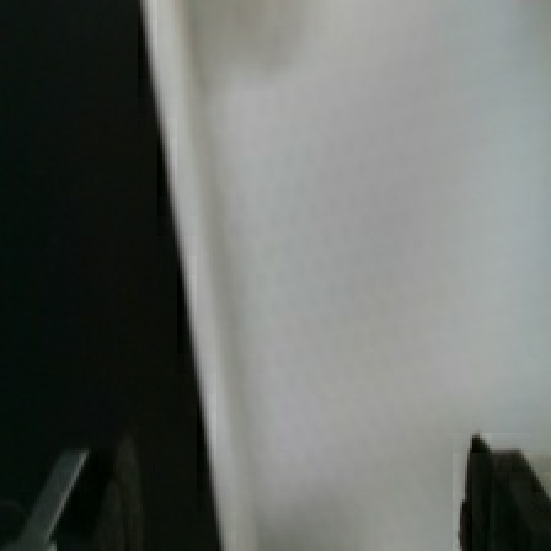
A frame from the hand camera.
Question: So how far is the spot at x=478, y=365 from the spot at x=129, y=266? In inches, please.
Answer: The Euclidean distance from the spot at x=478, y=365 to the spot at x=129, y=266 measures 5.2 inches.

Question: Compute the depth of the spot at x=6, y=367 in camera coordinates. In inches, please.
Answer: The distance between the lens and the spot at x=6, y=367 is 5.9 inches.

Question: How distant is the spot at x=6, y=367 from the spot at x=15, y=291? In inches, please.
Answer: In the real scene, the spot at x=15, y=291 and the spot at x=6, y=367 are separated by 0.7 inches, point to point.

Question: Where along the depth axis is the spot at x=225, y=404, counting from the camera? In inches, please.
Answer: The z-distance from the camera to the spot at x=225, y=404 is 5.8 inches.

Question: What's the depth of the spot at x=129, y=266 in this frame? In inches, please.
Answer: In this image, the depth of the spot at x=129, y=266 is roughly 5.7 inches.

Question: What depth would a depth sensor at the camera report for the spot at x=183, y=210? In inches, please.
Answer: The distance between the lens and the spot at x=183, y=210 is 5.5 inches.

